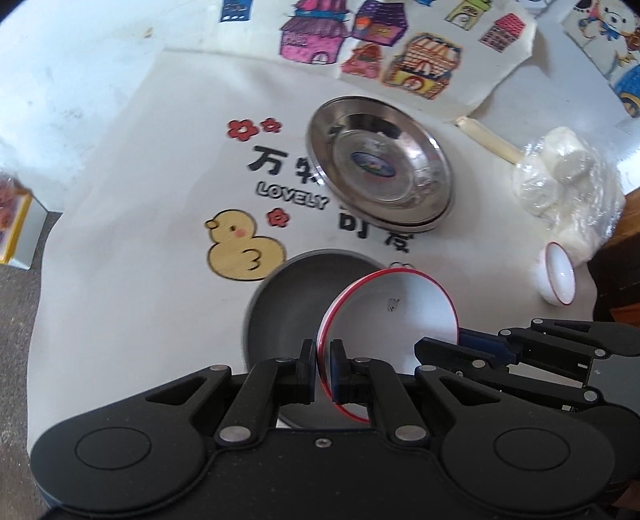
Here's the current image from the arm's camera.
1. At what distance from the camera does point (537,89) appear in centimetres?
27.9 centimeters
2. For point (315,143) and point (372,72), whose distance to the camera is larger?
point (372,72)
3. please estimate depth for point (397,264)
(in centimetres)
27.9 centimeters
